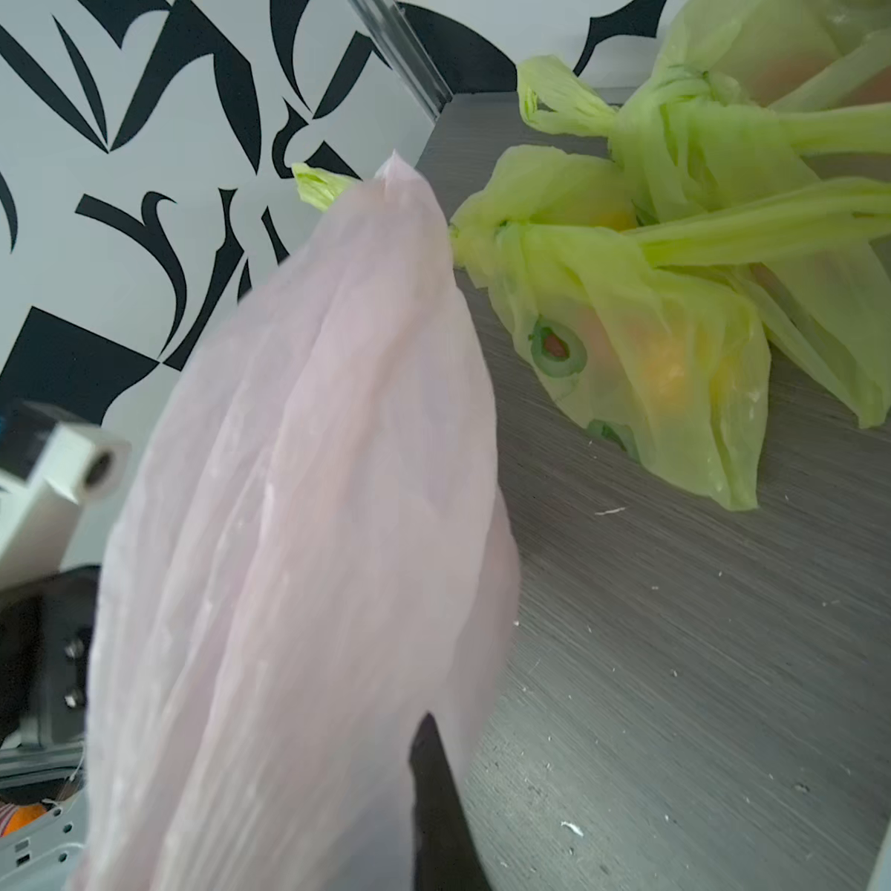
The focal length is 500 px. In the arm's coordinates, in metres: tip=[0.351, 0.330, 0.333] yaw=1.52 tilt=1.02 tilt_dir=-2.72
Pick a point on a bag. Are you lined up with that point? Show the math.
Bag: pixel (820, 60)
Spot straight below the gripper: (708, 694)
Offset right in the image ≈ 0.134 m
Offset up in the image ≈ 0.304 m
Image right, in the arm's axes = (cos(yaw), sin(yaw)) = (cos(1.52), sin(1.52)) = (0.051, 0.999)
Image up, in the arm's axes = (-sin(yaw), cos(yaw)) = (-0.999, 0.051)
Move = offset right · image right + offset up · image up = 0.134 · (0.051, 0.999) + 0.304 · (-0.999, 0.051) = (-0.297, 0.149) m
Target = tip + move = (0.351, 0.330) + (-0.297, 0.149) = (0.054, 0.479) m
Length of the move = √((-0.297)² + 0.149²) = 0.332 m
Lined up (within 0.02 m)? 0.332 ≥ 0.02, so no
